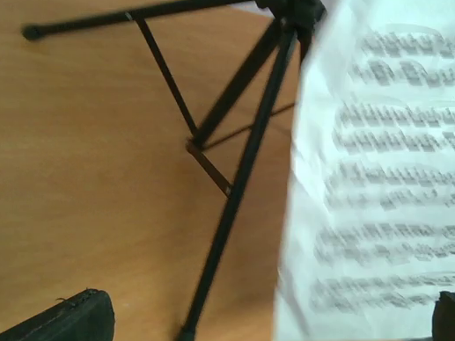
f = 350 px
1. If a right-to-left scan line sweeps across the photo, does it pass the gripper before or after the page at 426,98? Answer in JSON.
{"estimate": "after"}
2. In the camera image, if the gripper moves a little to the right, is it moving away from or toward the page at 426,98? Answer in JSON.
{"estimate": "toward"}
